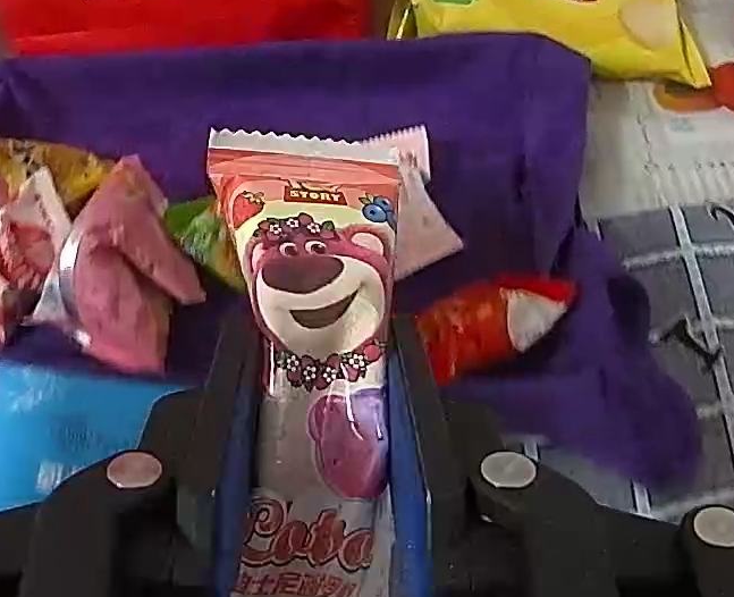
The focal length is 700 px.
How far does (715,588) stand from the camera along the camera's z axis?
64 mm

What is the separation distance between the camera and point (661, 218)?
315 millimetres

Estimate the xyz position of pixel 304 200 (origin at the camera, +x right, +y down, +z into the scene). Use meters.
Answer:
(-0.011, -0.018, 0.126)

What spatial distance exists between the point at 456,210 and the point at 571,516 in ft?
0.875

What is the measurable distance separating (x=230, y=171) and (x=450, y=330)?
0.152 m

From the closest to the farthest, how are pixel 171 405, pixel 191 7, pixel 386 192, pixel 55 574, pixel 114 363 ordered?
1. pixel 55 574
2. pixel 171 405
3. pixel 386 192
4. pixel 114 363
5. pixel 191 7

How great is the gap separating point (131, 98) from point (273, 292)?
325 millimetres

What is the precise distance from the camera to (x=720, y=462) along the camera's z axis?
0.831 feet

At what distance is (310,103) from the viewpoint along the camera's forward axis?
0.378 metres

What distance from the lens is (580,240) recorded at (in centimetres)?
27.9

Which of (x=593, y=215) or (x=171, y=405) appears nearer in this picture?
(x=171, y=405)

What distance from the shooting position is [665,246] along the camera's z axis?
30.9cm

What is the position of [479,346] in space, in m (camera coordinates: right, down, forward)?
(0.042, 0.019, 0.261)

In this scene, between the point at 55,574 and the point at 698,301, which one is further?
the point at 698,301

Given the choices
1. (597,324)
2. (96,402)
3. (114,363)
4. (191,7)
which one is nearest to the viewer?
(96,402)

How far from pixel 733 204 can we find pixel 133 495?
0.321 metres

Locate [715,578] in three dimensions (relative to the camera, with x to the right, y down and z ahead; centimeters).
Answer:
(3.8, 3.2, 6.6)

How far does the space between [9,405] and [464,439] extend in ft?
0.670

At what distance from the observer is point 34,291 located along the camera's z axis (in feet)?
0.995

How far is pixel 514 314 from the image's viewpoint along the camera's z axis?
0.264m

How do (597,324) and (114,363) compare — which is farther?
(114,363)

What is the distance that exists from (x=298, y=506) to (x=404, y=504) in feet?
0.074

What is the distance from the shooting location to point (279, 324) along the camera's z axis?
11.0cm
